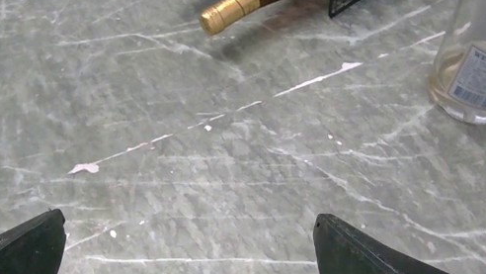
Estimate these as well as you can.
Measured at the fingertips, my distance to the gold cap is 14 in.
